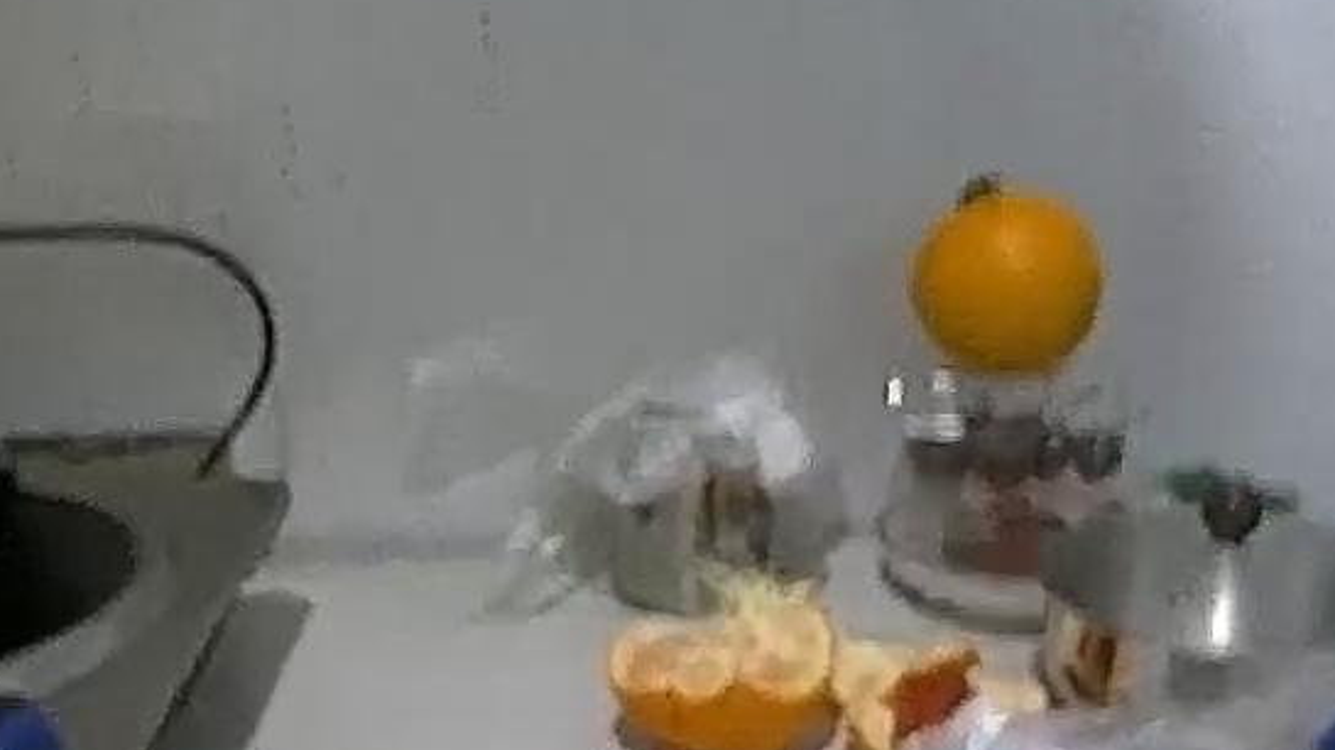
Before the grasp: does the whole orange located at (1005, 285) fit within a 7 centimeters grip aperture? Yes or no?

No.

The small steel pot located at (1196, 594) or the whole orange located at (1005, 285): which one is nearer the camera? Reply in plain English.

Comparing how far the small steel pot located at (1196, 594) and the whole orange located at (1005, 285) are from the camera, the nearer is the small steel pot.

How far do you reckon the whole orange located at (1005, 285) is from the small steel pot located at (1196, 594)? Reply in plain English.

The distance separating the whole orange located at (1005, 285) and the small steel pot located at (1196, 594) is roughly 7.0 inches.

